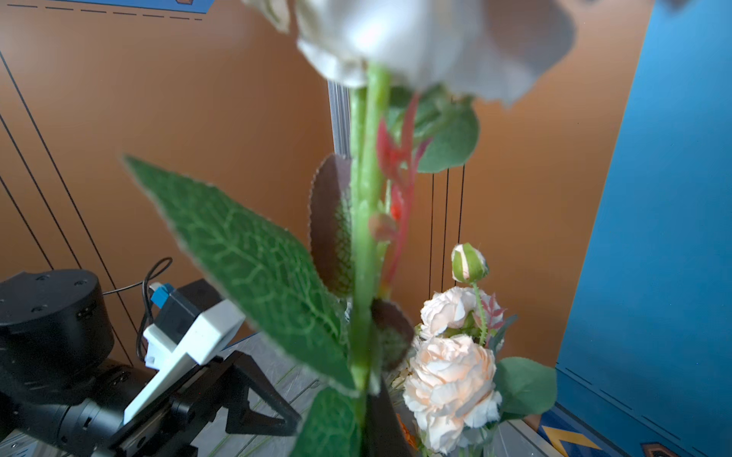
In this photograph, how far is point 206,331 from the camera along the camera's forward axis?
17.4 cm

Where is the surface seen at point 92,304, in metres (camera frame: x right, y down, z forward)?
(-0.195, 0.056, 0.188)

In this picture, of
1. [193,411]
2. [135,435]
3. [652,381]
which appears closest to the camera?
[135,435]

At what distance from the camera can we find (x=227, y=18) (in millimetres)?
564

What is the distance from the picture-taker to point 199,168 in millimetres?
612

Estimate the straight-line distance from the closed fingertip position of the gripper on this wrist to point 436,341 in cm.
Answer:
13.3

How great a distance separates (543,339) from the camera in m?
0.455

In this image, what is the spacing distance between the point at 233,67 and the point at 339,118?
11.35 inches

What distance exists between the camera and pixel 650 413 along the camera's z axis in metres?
0.354

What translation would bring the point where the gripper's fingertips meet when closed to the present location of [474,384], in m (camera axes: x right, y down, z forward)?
(0.076, 0.047, 0.072)

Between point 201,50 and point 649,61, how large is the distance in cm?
73.2

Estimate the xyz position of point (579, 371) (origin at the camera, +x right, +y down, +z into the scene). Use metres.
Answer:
(0.361, 0.225, 0.417)

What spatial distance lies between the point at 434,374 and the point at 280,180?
25.41 inches

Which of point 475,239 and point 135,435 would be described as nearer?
point 135,435

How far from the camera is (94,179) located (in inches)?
20.41

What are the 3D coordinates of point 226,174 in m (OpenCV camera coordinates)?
(-0.332, -0.114, 0.647)

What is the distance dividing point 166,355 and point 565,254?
1.640 ft

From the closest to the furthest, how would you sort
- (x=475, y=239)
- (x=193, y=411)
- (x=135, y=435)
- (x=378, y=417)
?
(x=378, y=417)
(x=135, y=435)
(x=193, y=411)
(x=475, y=239)

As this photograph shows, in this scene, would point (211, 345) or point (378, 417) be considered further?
point (211, 345)

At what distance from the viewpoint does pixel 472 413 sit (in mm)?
167

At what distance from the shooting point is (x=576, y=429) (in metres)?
0.443

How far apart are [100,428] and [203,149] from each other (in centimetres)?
54.8

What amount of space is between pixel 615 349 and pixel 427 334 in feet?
1.116

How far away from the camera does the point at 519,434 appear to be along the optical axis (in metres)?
0.484

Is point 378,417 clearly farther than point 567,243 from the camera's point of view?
No

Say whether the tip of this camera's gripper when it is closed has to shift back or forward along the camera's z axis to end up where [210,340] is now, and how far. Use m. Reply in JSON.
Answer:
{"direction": "forward", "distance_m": 0.080}

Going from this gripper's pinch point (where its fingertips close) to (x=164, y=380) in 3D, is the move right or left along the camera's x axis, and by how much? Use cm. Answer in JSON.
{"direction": "left", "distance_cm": 13.7}
